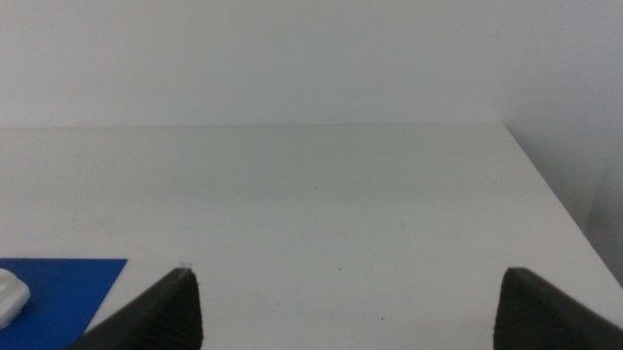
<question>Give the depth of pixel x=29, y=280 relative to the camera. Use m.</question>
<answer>0.38</answer>
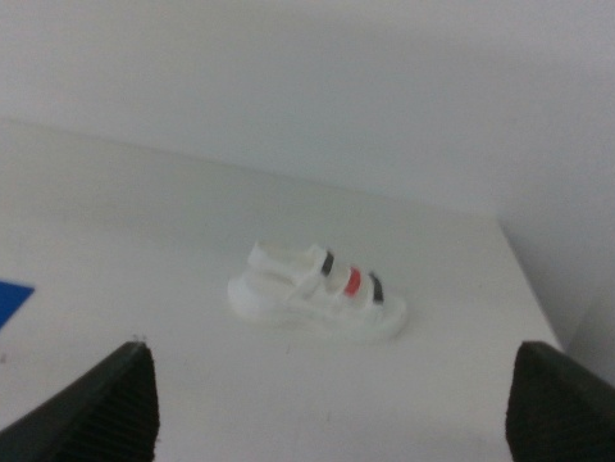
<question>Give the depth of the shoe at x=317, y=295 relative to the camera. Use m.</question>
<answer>0.41</answer>
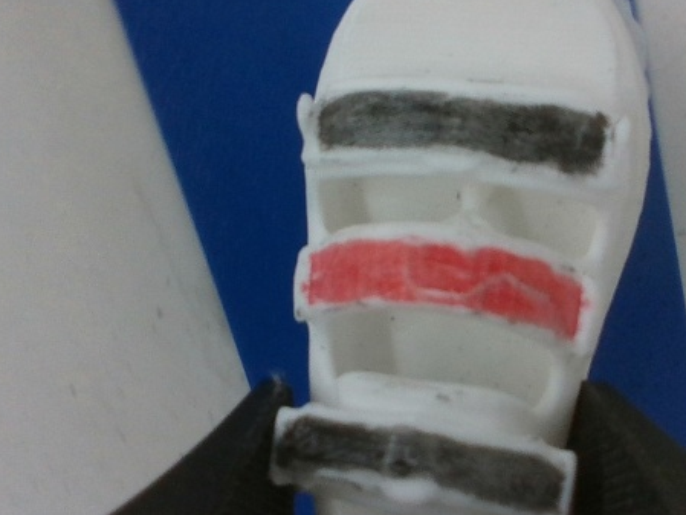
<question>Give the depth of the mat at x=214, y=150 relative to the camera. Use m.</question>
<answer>0.14</answer>
